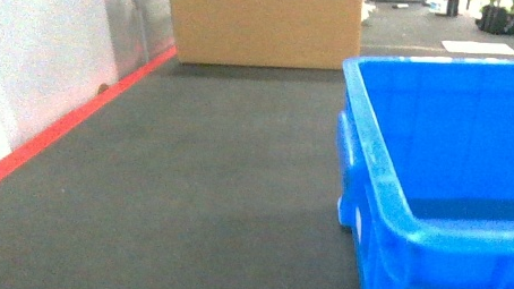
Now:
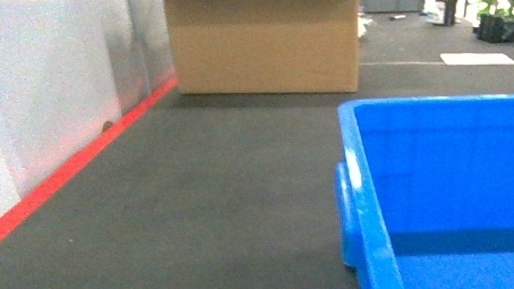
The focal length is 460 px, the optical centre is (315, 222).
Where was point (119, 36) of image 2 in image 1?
[119, 2]
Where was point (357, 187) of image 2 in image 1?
[361, 125]
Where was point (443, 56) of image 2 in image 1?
[444, 43]
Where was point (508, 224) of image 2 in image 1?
[505, 195]
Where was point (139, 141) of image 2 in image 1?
[136, 103]
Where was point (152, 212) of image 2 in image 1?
[146, 169]
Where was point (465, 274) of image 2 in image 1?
hidden
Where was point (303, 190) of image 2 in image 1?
[301, 157]
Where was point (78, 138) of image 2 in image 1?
[73, 97]
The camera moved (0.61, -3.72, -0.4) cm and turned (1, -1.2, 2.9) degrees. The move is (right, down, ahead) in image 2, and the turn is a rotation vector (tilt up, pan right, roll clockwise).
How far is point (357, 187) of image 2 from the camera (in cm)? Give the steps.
Match in image 1: (361, 125)
Lens distortion: small
With the camera's turn undone = (361, 125) rotated by (-1, 1.2, -2.9) degrees = (366, 131)
Parallax in y = 131 - 187 = -56 px
Pixels from centre = 131 - 222 = -91 px
Depth = (focal length * move down - pixels from centre * move ahead) / parallax = (460 * (-3.72) - (-91) * (-0.4)) / (-56) = (-1711.2 - 36.4) / (-56) = -1747.6 / (-56) = 31.2 cm
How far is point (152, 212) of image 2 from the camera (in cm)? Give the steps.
Match in image 1: (146, 169)
Lens distortion: small
With the camera's turn undone = (146, 169) rotated by (-1, 1.2, -2.9) degrees = (155, 186)
Parallax in y = 186 - 212 = -26 px
Pixels from centre = 186 - 222 = -36 px
Depth = (focal length * move down - pixels from centre * move ahead) / parallax = (460 * (-3.72) - (-36) * (-0.4)) / (-26) = (-1711.2 - 14.4) / (-26) = -1725.6 / (-26) = 66.4 cm
